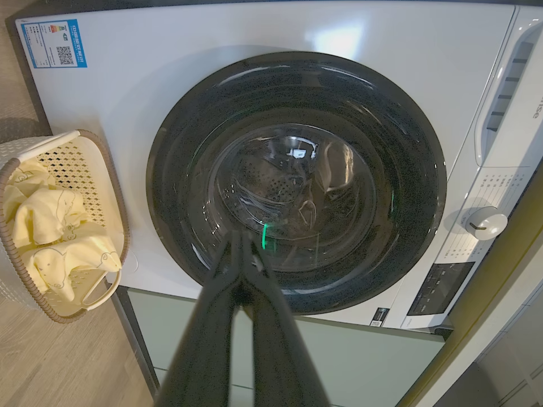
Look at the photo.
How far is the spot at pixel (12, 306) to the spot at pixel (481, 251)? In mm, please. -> about 855 millimeters
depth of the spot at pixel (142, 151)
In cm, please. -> about 48.0 centimeters
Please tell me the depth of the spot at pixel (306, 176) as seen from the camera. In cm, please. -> about 49.7 centimeters
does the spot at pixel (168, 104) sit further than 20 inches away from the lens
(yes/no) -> no
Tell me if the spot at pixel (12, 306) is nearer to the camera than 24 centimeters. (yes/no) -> no
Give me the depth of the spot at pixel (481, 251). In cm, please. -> about 52.1 centimeters
